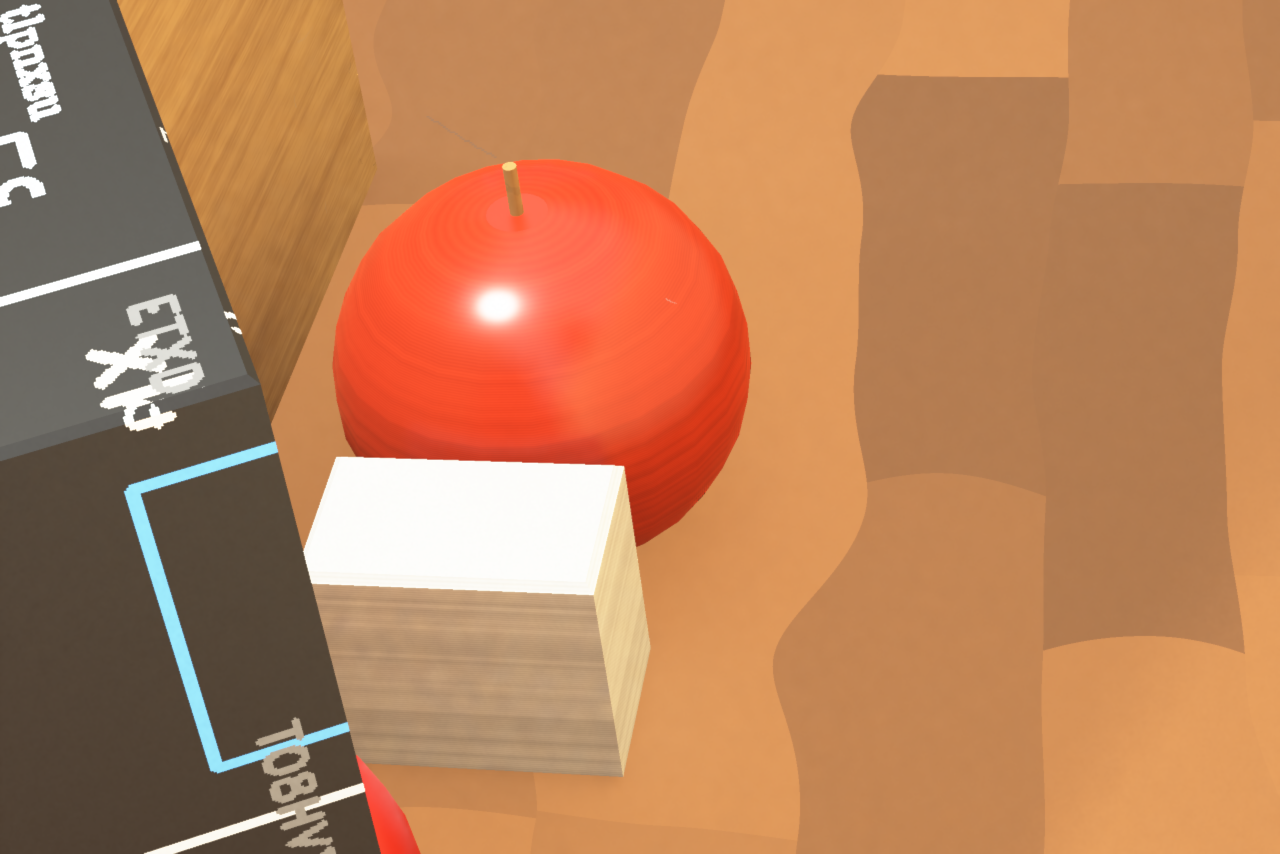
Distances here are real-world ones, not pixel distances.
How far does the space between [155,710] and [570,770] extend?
9.58 inches

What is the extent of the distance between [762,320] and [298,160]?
0.10m

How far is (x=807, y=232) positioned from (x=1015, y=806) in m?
0.17

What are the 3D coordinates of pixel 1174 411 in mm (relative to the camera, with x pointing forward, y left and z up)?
(547, -105, 3)

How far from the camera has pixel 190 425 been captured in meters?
0.23

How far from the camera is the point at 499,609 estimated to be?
1.527 feet

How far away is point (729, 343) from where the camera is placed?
505 mm

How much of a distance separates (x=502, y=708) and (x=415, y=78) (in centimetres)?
22.4

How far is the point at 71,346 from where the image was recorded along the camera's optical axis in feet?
0.78

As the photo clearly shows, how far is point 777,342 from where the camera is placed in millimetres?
575

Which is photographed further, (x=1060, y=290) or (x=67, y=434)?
(x=1060, y=290)

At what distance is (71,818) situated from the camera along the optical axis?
0.26 m

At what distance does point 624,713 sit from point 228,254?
126 mm

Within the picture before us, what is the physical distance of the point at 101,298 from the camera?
0.796 feet

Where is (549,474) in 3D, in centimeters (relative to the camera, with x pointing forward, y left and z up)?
(48.0, 1.6, -0.8)

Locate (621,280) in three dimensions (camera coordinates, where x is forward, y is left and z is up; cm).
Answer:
(49.0, 0.3, 2.6)

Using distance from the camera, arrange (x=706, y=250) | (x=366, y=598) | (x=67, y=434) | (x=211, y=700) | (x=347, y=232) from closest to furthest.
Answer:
(x=67, y=434), (x=211, y=700), (x=366, y=598), (x=706, y=250), (x=347, y=232)

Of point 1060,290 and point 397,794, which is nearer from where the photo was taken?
point 397,794

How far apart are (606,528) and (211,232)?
113 mm

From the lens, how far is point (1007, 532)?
0.53 meters

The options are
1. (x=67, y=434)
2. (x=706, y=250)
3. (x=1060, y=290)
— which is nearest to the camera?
(x=67, y=434)

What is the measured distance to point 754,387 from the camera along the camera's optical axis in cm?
56.5

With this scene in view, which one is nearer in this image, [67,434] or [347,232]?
[67,434]
